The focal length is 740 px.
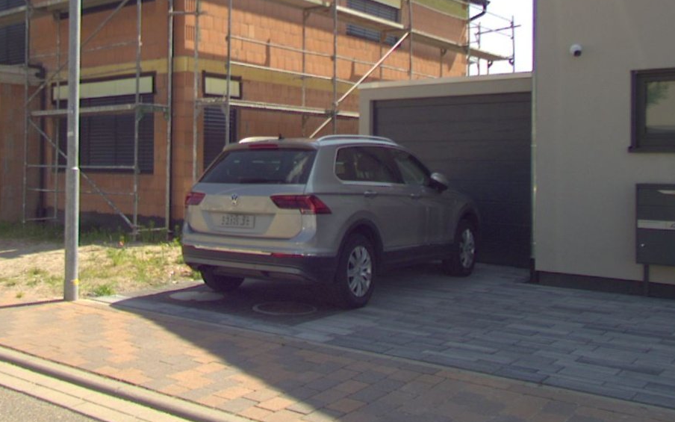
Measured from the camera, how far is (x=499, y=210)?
10751 millimetres

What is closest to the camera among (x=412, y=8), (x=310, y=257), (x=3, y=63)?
(x=310, y=257)

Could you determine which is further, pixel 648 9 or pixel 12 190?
pixel 12 190

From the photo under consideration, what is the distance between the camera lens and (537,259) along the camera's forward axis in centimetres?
1054

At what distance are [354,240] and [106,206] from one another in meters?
7.66

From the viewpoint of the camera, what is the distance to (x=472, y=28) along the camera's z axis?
2266 centimetres

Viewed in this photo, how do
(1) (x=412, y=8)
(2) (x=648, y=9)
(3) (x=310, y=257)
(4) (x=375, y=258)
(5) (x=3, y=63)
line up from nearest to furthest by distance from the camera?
(3) (x=310, y=257) → (4) (x=375, y=258) → (2) (x=648, y=9) → (5) (x=3, y=63) → (1) (x=412, y=8)

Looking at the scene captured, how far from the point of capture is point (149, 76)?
41.5 feet

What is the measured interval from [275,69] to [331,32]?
2224mm

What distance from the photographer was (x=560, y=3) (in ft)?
29.7

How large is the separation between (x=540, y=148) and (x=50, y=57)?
8.35 m

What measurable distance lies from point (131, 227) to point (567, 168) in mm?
6346

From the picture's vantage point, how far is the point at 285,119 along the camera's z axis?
14732mm

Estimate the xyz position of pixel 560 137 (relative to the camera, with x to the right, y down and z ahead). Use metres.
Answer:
(2.49, -0.84, 9.14)

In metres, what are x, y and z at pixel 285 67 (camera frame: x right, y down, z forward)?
(-1.04, -2.76, 14.64)

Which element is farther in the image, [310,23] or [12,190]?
[310,23]

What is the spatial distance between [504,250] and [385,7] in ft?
29.8

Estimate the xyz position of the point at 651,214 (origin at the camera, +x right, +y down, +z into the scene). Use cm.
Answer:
(316, 1, 846)

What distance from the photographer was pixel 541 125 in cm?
1040

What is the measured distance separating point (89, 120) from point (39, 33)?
2.34 m

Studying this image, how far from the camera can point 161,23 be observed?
1251cm

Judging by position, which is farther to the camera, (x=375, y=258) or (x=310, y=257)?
(x=375, y=258)

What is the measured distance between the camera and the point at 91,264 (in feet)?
31.4
